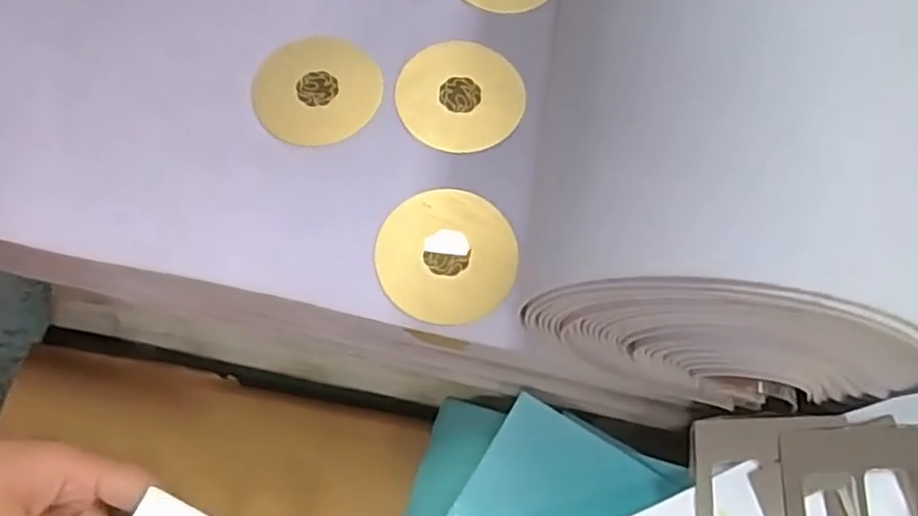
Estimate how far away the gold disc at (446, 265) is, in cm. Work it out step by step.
Edge pixels: (373, 256), (519, 256)
Actual size ≈ 6.2 cm
Apparent size = 519 - 373 = 146 px
Focal length ≈ 660 px
Distance = focal length × actual size / apparent size = 660 × 6.2 / 146 = 28.0 cm
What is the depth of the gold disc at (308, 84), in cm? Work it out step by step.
Edge pixels: (250, 91), (383, 91)
Actual size ≈ 6.3 cm
Apparent size = 383 - 250 = 133 px
Distance = focal length × actual size / apparent size = 660 × 6.3 / 133 = 31.3 cm
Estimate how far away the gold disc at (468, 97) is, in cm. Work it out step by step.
Edge pixels: (394, 97), (526, 97)
Actual size ≈ 6.2 cm
Apparent size = 526 - 394 = 132 px
Distance = focal length × actual size / apparent size = 660 × 6.2 / 132 = 31.0 cm
